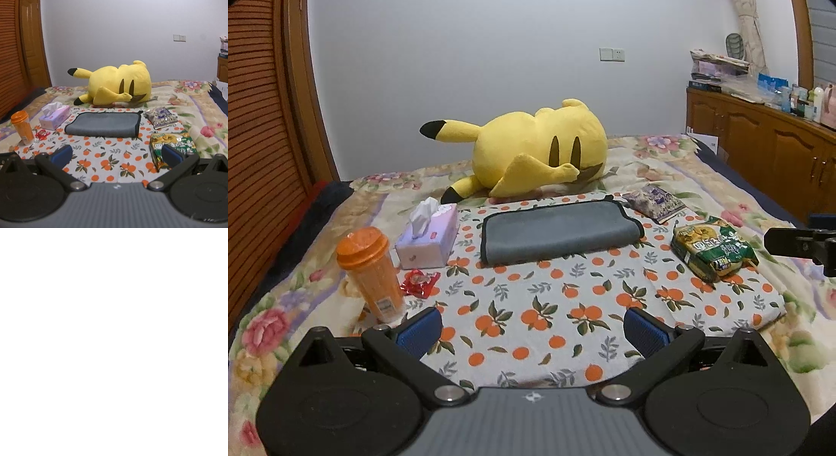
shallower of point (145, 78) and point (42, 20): point (145, 78)
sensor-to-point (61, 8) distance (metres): 1.45
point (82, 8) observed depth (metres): 1.43
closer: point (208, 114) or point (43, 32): point (208, 114)
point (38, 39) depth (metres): 1.59
